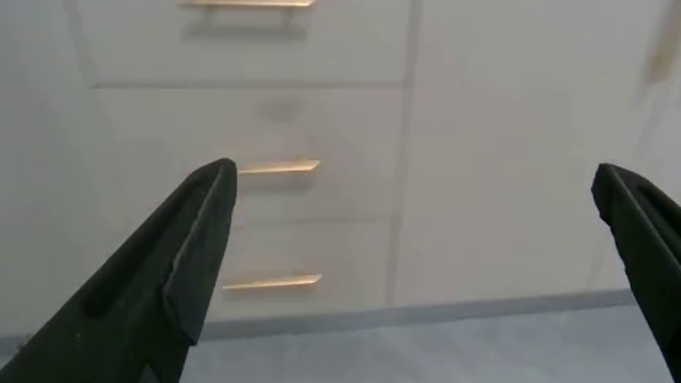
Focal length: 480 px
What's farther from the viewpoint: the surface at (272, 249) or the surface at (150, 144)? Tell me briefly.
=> The surface at (272, 249) is the more distant one.
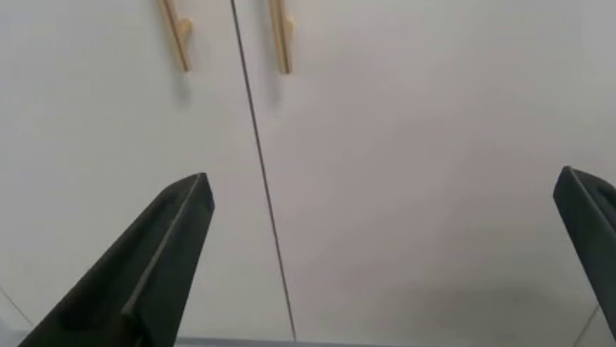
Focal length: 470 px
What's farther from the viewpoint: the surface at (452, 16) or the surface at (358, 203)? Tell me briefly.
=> The surface at (358, 203) is the more distant one.
